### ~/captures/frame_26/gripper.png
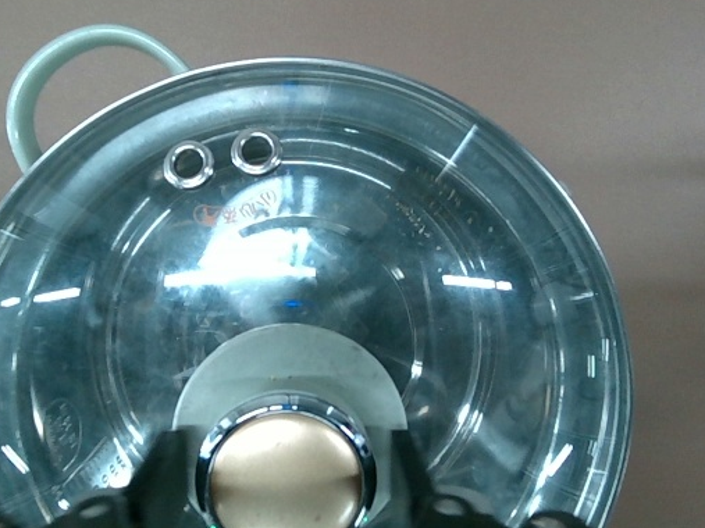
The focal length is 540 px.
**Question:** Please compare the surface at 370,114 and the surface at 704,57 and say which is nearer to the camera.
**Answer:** the surface at 370,114

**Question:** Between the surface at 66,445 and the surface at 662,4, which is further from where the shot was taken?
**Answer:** the surface at 662,4

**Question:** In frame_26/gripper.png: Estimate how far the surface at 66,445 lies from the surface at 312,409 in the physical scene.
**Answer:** about 4.0 in

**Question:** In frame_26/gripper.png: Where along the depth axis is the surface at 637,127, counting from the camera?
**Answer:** about 12.9 in

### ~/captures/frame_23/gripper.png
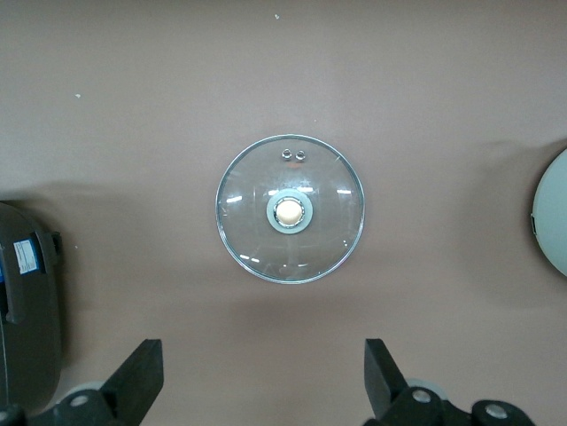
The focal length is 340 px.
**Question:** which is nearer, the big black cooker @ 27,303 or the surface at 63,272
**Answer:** the big black cooker @ 27,303

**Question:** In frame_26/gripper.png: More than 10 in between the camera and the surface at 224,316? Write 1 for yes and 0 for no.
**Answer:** 0

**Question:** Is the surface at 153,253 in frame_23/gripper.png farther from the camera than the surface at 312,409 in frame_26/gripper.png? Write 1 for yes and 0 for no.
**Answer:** 1

